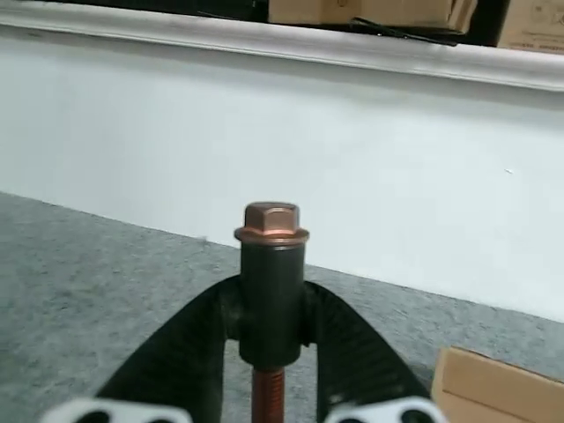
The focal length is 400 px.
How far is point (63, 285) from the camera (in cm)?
39.4
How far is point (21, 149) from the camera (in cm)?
56.9
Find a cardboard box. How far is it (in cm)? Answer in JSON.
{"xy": [477, 388], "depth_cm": 29.8}
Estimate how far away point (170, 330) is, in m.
0.090
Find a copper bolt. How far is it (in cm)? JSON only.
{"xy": [270, 222], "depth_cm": 10.3}
